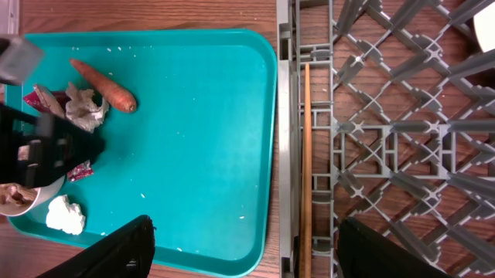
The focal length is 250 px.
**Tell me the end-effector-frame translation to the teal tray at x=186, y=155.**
Left by 7.8 cm, down by 8.7 cm, forward by 21.7 cm

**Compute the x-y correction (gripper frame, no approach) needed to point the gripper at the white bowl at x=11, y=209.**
Left by 33.0 cm, down by 16.6 cm

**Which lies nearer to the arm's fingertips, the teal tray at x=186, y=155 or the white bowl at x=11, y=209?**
The teal tray

